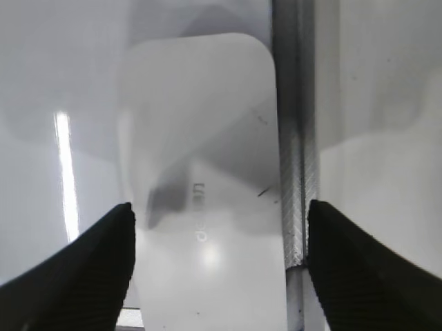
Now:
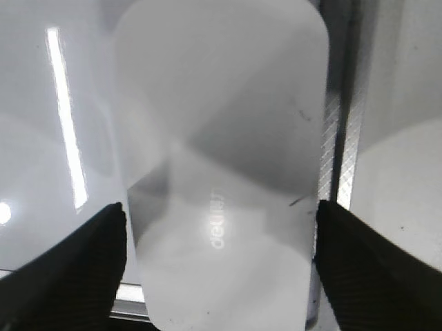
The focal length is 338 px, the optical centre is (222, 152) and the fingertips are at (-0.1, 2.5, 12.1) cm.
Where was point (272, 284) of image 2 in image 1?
[251, 276]
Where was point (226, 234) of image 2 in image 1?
[208, 230]
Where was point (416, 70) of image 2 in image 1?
[356, 89]
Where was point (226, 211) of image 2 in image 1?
[206, 206]
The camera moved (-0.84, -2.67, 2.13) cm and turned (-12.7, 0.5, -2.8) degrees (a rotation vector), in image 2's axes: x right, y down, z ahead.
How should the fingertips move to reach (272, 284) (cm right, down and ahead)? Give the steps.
In image 1: (251, 276)
Lens distortion: small
Corrected for the turn = (251, 276) rotated by (12.7, -0.5, 2.8) degrees = (243, 197)
Parallax in y = 197 - 284 = -87 px
Pixels from centre = 197 - 152 = 45 px
Depth = (focal length * move down - pixels from centre * move ahead) / parallax = (338 * (-2.67) - 45 * 2.13) / (-87) = (-902.46 - 95.85) / (-87) = -998.31 / (-87) = 11.5 cm
Right of the camera = (x - centre x) * depth / focal length = (272 - 222) * 11.5 / 338 = 1.7 cm
Down from the camera = (y - centre y) * depth / focal length = (284 - 152) * 11.5 / 338 = 4.5 cm
From the fingertips = (right, down, depth) - fingertips = (1.7, 4.5, 11.5) - (-0.1, 2.5, 12.1) = (1.8, 2.0, -0.6) cm
Between the fingers? maybe
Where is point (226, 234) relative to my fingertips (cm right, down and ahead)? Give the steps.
In image 1: (208, 230)
Lens distortion: small
Corrected for the turn = (208, 230) rotated by (12.7, -0.5, 2.8) degrees = (204, 153)
Parallax in y = 153 - 234 = -81 px
Pixels from centre = 153 - 152 = 1 px
Depth = (focal length * move down - pixels from centre * move ahead) / parallax = (338 * (-2.67) - 1 * 2.13) / (-81) = (-902.46 - 2.13) / (-81) = -904.59 / (-81) = 11.2 cm
Right of the camera = (x - centre x) * depth / focal length = (226 - 222) * 11.2 / 338 = 0.1 cm
Down from the camera = (y - centre y) * depth / focal length = (234 - 152) * 11.2 / 338 = 2.7 cm
From the fingertips = (right, down, depth) - fingertips = (0.1, 2.7, 11.2) - (-0.1, 2.5, 12.1) = (0.2, 0.2, -0.9) cm
Between the fingers? yes
